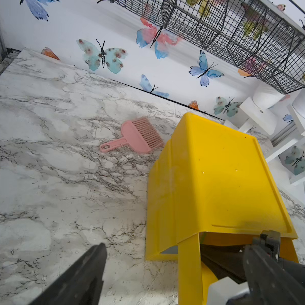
The Euclidean distance from the gripper fingertips to the pink brush at pixel (137, 137) is 0.443m.
